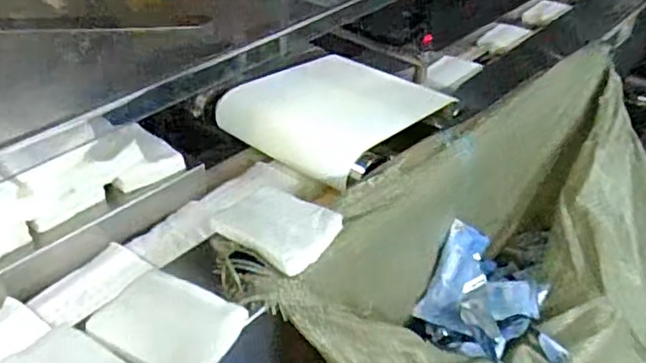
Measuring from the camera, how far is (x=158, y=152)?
0.599 meters

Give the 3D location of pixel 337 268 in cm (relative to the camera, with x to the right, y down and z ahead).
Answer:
(1.3, 7.9, 53.5)

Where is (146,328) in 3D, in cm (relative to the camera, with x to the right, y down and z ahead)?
(-12.9, 10.8, 43.3)

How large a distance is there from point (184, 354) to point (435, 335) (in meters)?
0.441

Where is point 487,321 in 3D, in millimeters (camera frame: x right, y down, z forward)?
(202, 172, 727)

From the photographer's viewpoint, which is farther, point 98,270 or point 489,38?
point 489,38

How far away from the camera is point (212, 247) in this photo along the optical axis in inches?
21.21

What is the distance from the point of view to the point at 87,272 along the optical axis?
0.549 m

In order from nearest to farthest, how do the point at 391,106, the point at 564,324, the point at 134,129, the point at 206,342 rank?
1. the point at 206,342
2. the point at 134,129
3. the point at 391,106
4. the point at 564,324

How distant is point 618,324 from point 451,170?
0.998 ft

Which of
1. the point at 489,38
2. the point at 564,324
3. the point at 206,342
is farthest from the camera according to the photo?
the point at 489,38

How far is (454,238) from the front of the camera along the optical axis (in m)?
0.782

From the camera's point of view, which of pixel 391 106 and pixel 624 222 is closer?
pixel 391 106

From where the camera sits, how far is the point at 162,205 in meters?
0.612

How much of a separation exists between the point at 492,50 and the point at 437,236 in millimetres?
426

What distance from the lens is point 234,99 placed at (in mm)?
712

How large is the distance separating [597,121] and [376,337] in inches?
22.10

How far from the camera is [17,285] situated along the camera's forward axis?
52.1 cm

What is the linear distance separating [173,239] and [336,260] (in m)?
0.171

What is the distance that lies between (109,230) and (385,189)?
0.274 metres

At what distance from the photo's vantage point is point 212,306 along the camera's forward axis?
44.5cm

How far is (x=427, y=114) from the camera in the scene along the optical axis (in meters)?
0.709

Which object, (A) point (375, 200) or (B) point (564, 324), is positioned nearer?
(A) point (375, 200)
